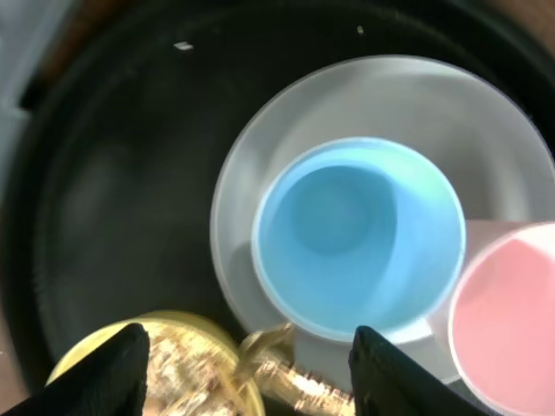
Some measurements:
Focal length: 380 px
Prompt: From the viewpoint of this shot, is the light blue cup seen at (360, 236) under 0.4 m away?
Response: yes

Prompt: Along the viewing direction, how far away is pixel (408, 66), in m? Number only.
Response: 0.21

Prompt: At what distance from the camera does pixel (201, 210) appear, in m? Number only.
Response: 0.23

